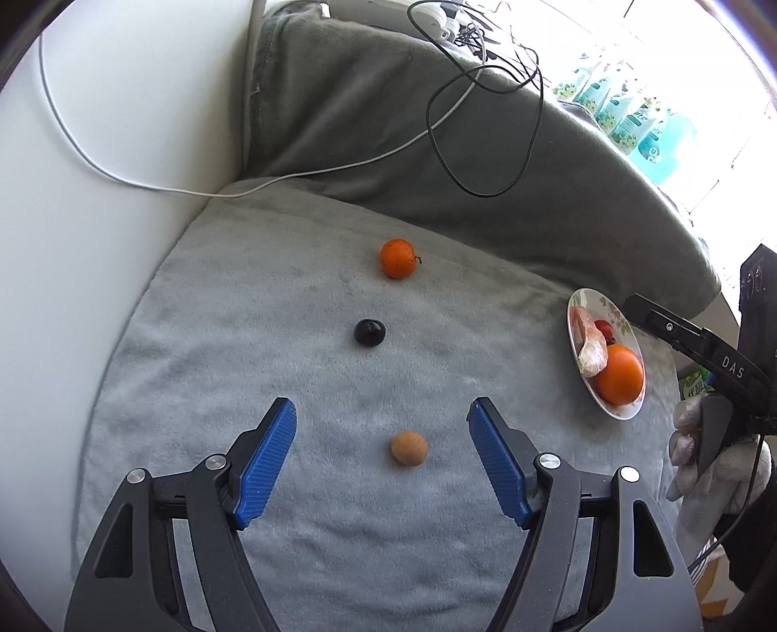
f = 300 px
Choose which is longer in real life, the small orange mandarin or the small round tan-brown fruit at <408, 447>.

The small orange mandarin

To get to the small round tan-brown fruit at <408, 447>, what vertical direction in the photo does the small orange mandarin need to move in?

Down

